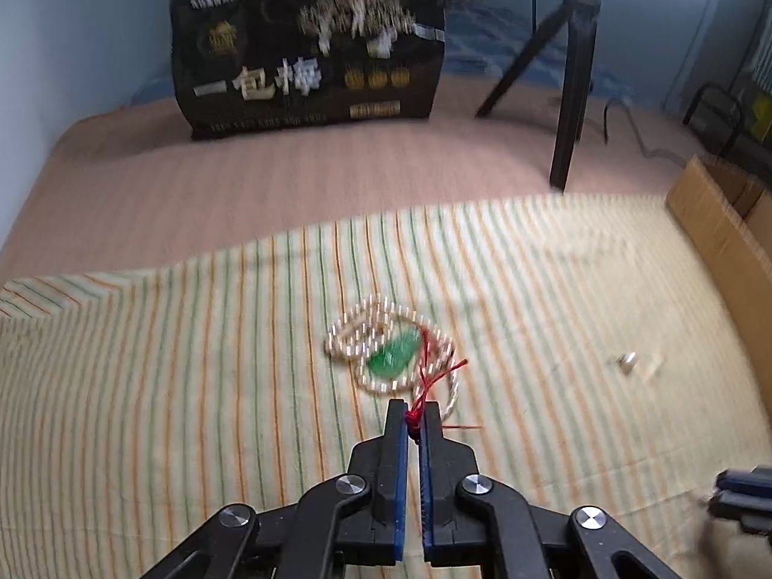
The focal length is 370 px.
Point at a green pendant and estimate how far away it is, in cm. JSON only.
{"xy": [391, 359], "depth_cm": 17.7}
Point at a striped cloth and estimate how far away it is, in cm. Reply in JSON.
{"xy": [169, 419], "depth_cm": 14.4}
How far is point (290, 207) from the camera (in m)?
0.231
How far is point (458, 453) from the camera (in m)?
0.100
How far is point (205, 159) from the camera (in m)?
0.258
